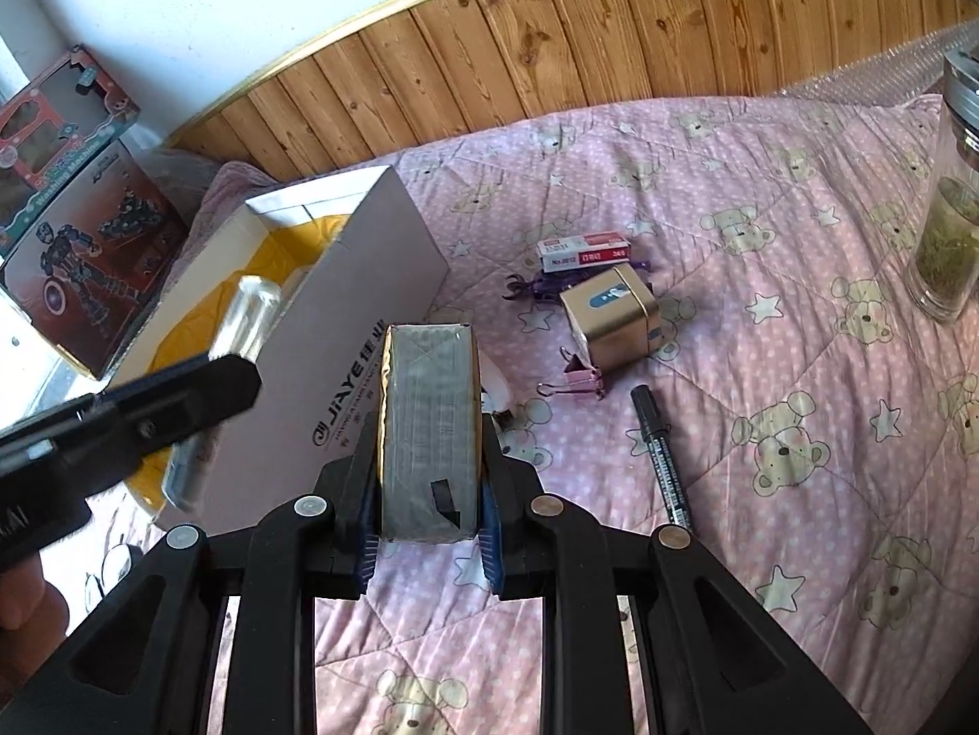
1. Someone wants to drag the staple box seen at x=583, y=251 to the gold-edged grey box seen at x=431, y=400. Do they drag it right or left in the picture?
left
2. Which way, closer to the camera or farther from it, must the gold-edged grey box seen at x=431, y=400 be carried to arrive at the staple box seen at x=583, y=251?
farther
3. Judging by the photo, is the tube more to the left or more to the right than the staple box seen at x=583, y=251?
left
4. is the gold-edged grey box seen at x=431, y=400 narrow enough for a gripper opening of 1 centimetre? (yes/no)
no
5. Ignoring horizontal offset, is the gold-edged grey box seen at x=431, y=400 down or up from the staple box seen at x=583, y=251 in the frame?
down
